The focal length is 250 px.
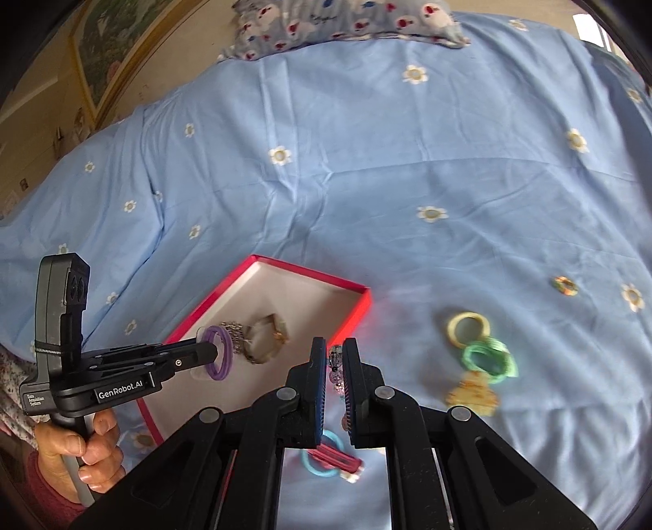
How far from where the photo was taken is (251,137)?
46.9 centimetres

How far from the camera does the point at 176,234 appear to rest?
65.7 cm

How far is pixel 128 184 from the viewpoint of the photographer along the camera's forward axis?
0.628m

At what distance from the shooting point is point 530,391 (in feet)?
0.482

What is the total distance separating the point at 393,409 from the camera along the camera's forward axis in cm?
6.6

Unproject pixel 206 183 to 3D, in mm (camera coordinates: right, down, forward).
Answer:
(-334, -259, 579)

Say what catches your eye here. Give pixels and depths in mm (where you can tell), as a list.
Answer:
- pink clip (330, 454): 165 mm
- green hair tie (489, 359)
- small multicoloured ring (564, 285)
- yellow ring (468, 328)
- yellow charm (472, 393): 156 mm
- blue bedsheet (407, 171): 399 mm

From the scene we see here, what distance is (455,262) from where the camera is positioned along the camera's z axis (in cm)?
27.2

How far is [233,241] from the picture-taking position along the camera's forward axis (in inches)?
20.57

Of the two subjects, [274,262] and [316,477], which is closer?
[316,477]

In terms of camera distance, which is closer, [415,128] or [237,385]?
[237,385]

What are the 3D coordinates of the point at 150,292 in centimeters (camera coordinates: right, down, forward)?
(-44.5, 3.1, 50.0)

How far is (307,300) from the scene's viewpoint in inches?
12.40

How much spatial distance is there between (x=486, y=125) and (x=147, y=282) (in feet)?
2.790

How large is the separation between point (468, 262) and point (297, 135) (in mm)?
414

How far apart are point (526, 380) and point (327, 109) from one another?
0.540 m

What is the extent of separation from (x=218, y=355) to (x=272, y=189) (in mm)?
404

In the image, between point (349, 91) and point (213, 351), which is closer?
point (213, 351)
